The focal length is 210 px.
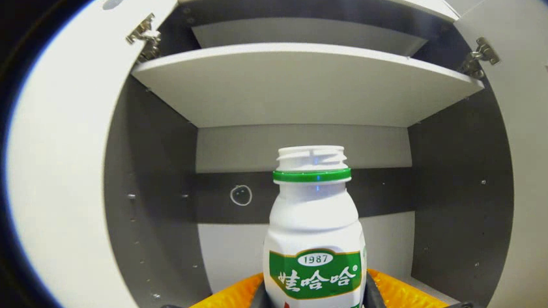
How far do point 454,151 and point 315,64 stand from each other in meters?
0.296

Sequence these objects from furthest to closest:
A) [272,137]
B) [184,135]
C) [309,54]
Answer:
[272,137] → [184,135] → [309,54]

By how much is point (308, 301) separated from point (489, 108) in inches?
14.05

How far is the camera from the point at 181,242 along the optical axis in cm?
31.6

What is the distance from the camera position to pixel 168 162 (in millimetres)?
319

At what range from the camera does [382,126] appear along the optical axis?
437mm

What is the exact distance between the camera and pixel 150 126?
0.266m

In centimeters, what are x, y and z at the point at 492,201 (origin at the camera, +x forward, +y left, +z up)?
(16.7, -30.9, -7.0)

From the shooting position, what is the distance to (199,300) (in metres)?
0.298

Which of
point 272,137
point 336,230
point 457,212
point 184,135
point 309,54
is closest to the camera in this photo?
point 336,230

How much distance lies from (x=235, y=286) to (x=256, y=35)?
44.9 centimetres

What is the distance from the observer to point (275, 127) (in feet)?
1.465

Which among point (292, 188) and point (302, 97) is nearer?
point (292, 188)

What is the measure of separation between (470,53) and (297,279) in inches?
15.54

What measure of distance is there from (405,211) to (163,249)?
48.7 cm

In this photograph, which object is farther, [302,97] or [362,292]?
[302,97]

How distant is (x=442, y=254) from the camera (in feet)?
0.860

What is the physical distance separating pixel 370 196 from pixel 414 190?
0.118 m

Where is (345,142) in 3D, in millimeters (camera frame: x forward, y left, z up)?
(430, -151, 29)

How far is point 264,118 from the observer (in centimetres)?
41.4

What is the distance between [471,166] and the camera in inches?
8.78

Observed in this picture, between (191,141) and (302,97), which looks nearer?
(302,97)

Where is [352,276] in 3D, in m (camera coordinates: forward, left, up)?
(0.076, -0.034, -0.065)
